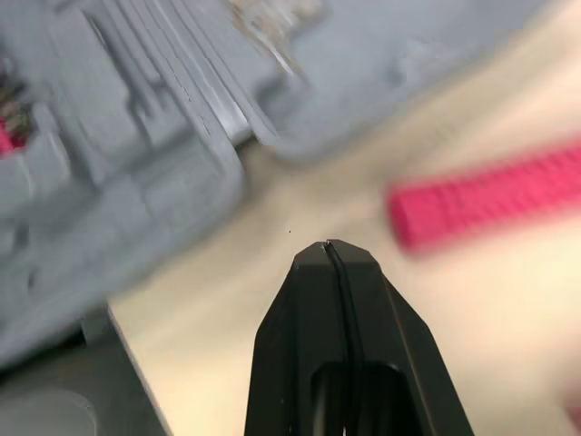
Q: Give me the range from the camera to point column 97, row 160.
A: I'd estimate 13.8 cm.
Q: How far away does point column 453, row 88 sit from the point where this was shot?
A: Roughly 13.6 cm from the viewpoint.
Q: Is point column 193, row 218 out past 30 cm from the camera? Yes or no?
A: no
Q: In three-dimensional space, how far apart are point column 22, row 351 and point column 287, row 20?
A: Around 15.7 cm, point to point.
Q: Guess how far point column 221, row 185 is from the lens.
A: Maybe 12.5 cm.
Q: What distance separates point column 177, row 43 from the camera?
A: Close to 13.4 cm.
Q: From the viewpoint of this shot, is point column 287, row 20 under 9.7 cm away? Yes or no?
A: no
